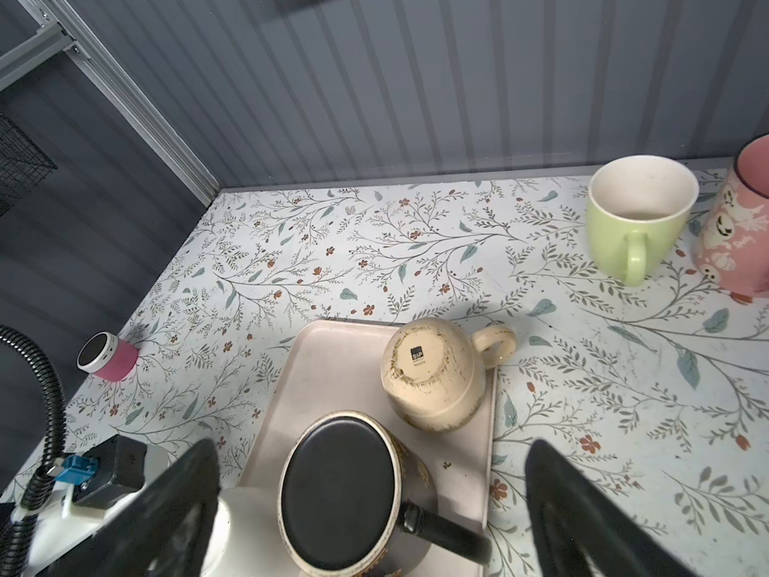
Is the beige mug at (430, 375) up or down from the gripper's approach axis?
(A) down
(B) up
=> A
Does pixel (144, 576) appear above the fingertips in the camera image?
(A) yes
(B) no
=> B
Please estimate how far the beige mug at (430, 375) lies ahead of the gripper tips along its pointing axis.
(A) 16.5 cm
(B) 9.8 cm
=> A
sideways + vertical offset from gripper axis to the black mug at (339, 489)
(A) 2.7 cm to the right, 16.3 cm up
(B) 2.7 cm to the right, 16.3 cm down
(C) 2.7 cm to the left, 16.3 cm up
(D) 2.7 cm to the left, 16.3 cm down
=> D
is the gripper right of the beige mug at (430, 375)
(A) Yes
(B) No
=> B
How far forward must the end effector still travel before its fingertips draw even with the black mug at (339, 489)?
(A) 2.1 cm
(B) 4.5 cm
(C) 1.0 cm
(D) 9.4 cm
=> D
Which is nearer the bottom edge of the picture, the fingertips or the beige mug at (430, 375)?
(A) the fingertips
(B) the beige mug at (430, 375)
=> A
